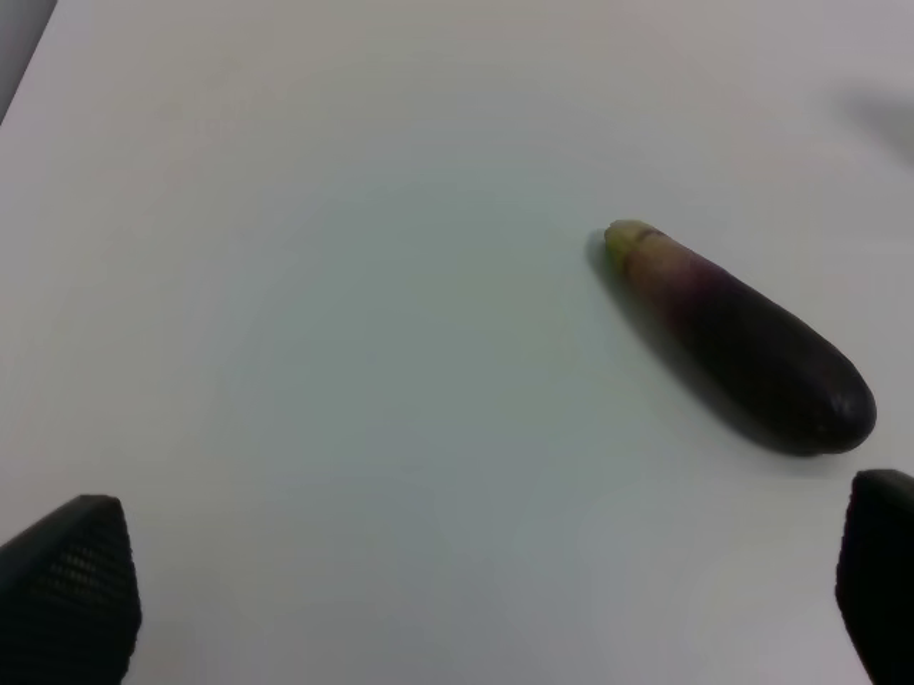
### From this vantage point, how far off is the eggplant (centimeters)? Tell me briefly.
The eggplant is at a depth of 39.2 cm.

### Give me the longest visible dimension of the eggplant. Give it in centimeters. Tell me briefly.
End to end, the eggplant spans about 15.2 cm.

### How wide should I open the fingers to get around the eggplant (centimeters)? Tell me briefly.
In reality, the eggplant is 4.4 cm wide.

